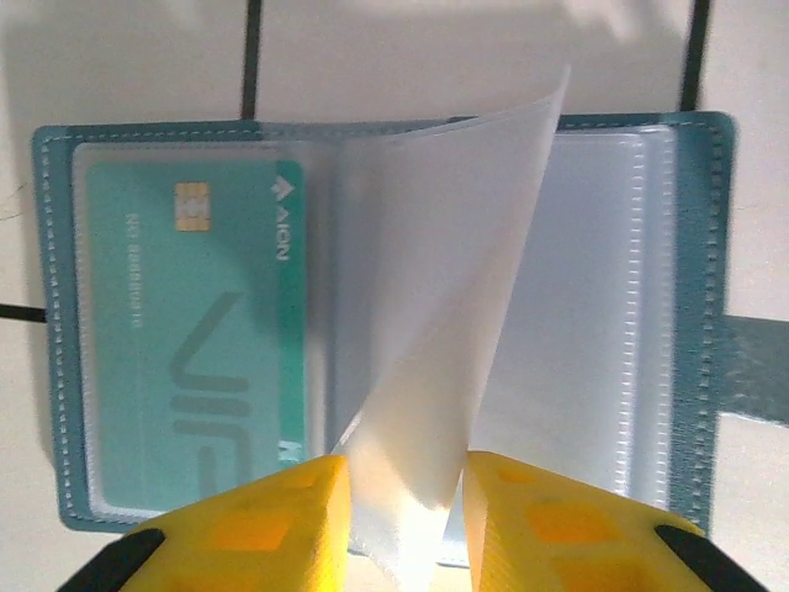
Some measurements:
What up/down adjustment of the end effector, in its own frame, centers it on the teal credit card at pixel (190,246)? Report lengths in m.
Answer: Up 0.033 metres.
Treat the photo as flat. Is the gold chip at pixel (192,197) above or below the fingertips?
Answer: Above.
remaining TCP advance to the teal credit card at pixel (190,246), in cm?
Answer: ~4.0 centimetres.
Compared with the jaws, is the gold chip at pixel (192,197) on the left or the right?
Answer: Left.
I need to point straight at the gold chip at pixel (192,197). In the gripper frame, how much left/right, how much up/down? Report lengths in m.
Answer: Left 0.049 metres; up 0.043 metres.
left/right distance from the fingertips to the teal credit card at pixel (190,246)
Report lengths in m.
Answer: Left 0.050 metres.
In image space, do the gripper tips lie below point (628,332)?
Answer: Yes.
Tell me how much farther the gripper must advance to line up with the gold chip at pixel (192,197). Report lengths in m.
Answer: ~0.045 metres.
